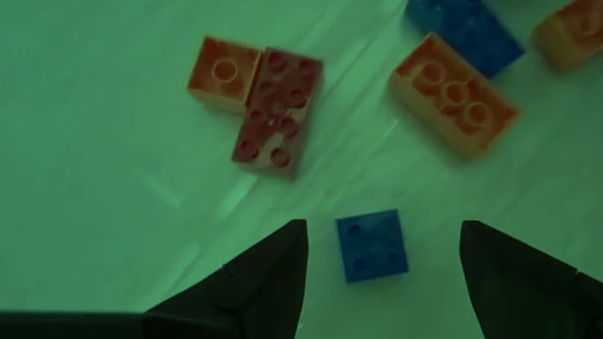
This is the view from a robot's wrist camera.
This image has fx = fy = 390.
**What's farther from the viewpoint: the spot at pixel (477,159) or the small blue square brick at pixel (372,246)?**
the spot at pixel (477,159)

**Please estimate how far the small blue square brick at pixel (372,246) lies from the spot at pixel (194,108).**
roughly 126 millimetres

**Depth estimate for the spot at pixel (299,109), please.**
roughly 201 millimetres

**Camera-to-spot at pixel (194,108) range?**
roughly 228 millimetres

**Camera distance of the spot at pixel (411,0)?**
roughly 212 millimetres

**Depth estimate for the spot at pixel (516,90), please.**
roughly 220 millimetres

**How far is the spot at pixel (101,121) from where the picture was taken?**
roughly 229 millimetres

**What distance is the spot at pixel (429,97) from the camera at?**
roughly 201 millimetres

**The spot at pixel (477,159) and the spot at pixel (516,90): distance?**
roughly 50 millimetres

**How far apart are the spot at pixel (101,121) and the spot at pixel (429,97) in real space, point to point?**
roughly 183 millimetres

